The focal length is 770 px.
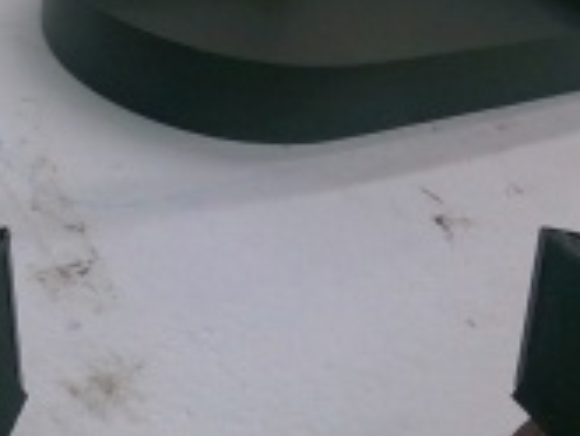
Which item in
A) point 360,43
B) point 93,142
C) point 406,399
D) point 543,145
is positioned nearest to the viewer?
point 406,399

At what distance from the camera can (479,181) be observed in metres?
0.28

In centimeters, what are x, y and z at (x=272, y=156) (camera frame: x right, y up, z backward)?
(-0.7, 2.0, -25.8)

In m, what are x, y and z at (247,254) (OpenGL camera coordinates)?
(-0.013, -0.011, -0.218)

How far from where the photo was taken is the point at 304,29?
337 millimetres

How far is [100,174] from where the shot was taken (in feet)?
0.76

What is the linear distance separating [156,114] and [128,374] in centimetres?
10.9

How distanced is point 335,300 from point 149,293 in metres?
0.05

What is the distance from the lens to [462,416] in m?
0.19

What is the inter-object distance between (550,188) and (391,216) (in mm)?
70

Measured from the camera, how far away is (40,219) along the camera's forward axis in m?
0.21

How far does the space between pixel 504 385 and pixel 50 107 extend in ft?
0.54

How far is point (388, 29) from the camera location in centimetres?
35.7

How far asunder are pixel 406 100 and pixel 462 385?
118mm

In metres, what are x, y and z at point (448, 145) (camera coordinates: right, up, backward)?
(0.057, 0.026, -0.289)

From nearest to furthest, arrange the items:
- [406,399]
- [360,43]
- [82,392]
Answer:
[82,392] < [406,399] < [360,43]

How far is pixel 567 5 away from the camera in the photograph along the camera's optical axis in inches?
16.60

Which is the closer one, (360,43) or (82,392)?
(82,392)

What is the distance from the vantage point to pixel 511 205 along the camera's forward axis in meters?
0.27

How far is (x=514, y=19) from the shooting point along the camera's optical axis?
1.313ft

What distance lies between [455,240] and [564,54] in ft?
0.39

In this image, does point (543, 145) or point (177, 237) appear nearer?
point (177, 237)

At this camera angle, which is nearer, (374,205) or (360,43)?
(374,205)
